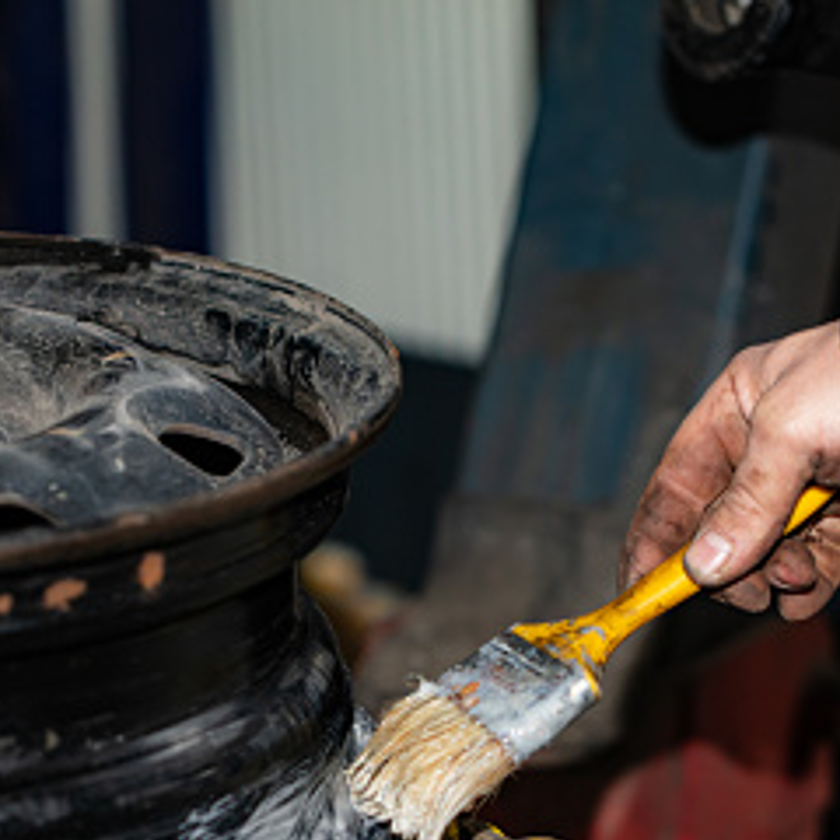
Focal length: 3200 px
What is the direct line distance between point x=103, y=288 and the brush bristle at x=428, y=768? Roughly is fine. 28cm
What's the depth to the yellow brush handle? Roughly is fine. 122cm
Does the paint brush sit beyond the 280cm mark from the camera? no
Is point x=824, y=393 located more distant from the camera compared to point x=1, y=596? yes
Would point x=733, y=22 be farther from the viewpoint than point x=103, y=288? yes
the depth at the brush bristle? Roughly is fine. 113cm
